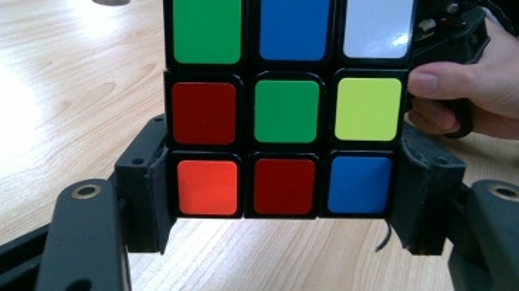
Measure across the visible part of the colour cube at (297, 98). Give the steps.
Actual span: about 6.1 cm
Opposite edges: (164, 100), (405, 98)
Span in pixels = sqrt((405 - 164)^2 + (100 - 98)^2) = 241 px
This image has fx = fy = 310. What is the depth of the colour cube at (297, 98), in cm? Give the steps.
Distance from the camera = focal length * actual span / span in pixels = 310 * 6.1 / 241 = 7.8 cm
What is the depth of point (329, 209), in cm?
8.5
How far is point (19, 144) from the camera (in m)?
0.202
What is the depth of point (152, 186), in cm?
7.2
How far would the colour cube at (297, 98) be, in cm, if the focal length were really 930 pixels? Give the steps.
Distance from the camera = focal length * actual span / span in pixels = 930 * 6.1 / 241 = 23.5 cm
